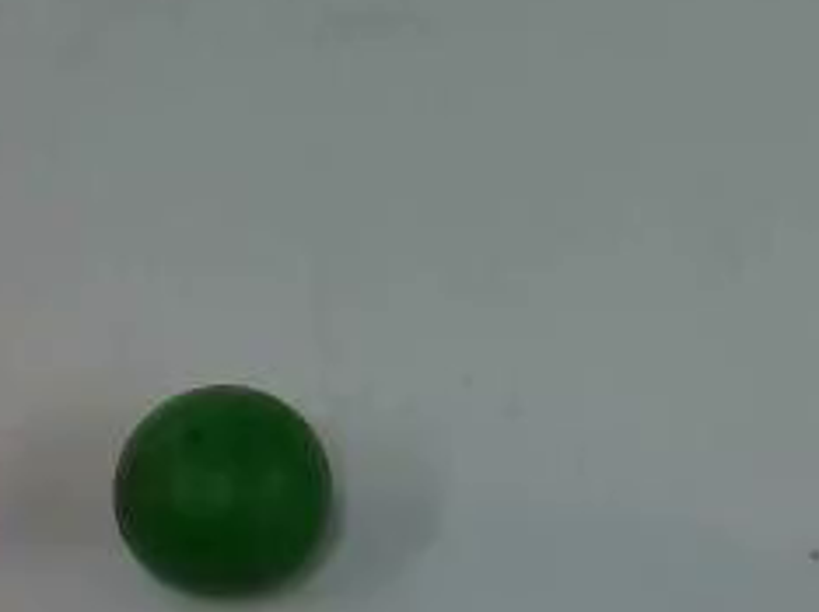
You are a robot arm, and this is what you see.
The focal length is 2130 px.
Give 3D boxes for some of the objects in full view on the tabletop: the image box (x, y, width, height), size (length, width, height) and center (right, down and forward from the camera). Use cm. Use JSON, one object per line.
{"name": "green ball", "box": [116, 385, 216, 213], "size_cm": [3.9, 3.6, 3.7], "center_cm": [-3.5, 4.3, 44.3]}

